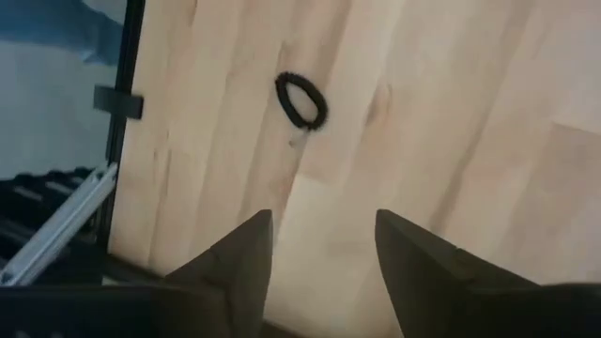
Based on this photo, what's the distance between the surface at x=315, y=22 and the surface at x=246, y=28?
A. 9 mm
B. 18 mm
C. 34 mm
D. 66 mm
D
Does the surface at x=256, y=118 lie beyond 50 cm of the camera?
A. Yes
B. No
B
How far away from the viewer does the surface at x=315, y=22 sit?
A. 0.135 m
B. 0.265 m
B
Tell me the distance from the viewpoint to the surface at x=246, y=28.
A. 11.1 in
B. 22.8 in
A
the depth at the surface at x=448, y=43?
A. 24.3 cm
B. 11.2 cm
A
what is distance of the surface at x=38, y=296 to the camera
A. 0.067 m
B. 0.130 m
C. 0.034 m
C
